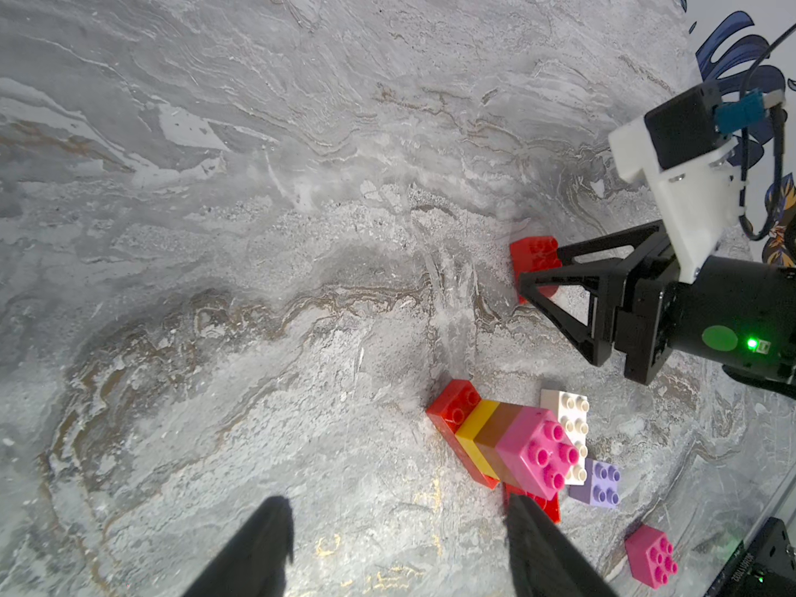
**Which sideways move, left or right, lines the gripper up with the pink brick at (651, 549)?**
Right

**Does the lilac brick at (596, 492) fall inside a 200 mm radius around the gripper's fingertips? True or false?**
False

